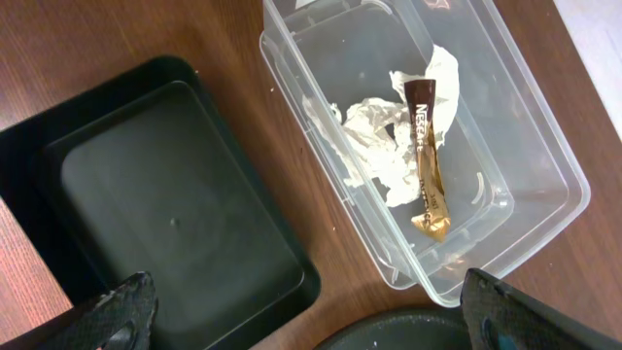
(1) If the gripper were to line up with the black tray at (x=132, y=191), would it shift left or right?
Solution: Looks like left.
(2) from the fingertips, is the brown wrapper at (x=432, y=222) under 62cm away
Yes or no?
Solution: Yes.
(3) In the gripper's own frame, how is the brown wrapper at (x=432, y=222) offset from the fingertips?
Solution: Shift 0.131m right, 0.123m down and 0.214m forward.
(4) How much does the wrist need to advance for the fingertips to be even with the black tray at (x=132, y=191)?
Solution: 0.200m along the approach axis.
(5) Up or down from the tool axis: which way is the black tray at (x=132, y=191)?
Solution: You'd move down.
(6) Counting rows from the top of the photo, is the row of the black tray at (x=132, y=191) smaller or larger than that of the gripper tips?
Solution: The row number is smaller for the black tray at (x=132, y=191).
